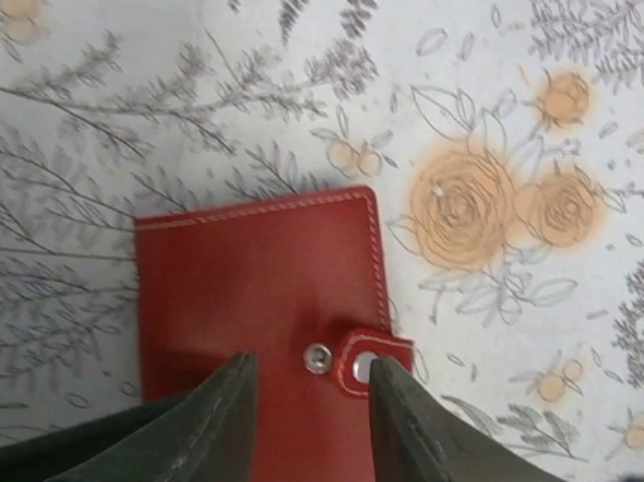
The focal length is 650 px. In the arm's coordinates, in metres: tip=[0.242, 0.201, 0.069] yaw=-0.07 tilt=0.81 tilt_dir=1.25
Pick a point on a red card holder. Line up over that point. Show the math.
Red card holder: pixel (263, 272)
Going straight down, the gripper lands at: (270, 334)
Error right in the picture: about -0.002 m
Error up in the picture: about 0.020 m
Picture right, in the arm's axes = (cos(yaw), sin(yaw)) = (cos(-0.07), sin(-0.07)) = (0.998, -0.070)
Picture up, in the arm's axes = (-sin(yaw), cos(yaw)) = (0.070, 0.998)
Move = error right * picture right + error up * picture up = -0.002 * (0.998, -0.070) + 0.020 * (0.070, 0.998) = (-0.001, 0.020) m
New position = tip + move = (0.242, 0.201) + (-0.001, 0.020) = (0.241, 0.221) m
Length of the move = sqrt((-0.001)^2 + 0.020^2) = 0.02002 m
Already lined up (within 0.02 m)? 0.02002 >= 0.02, so no
